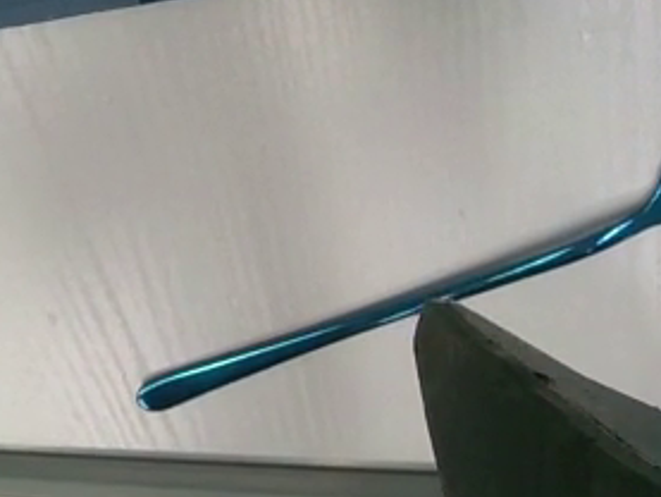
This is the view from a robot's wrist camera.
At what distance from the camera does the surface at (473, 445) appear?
About 12.9 centimeters from the camera.
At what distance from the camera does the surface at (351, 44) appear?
About 20.1 centimeters from the camera.
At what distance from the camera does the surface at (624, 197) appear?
About 21.8 centimeters from the camera.
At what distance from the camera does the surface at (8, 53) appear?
About 21.2 centimeters from the camera.
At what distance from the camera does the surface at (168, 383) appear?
About 27.8 centimeters from the camera.
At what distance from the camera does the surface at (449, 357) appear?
About 13.9 centimeters from the camera.
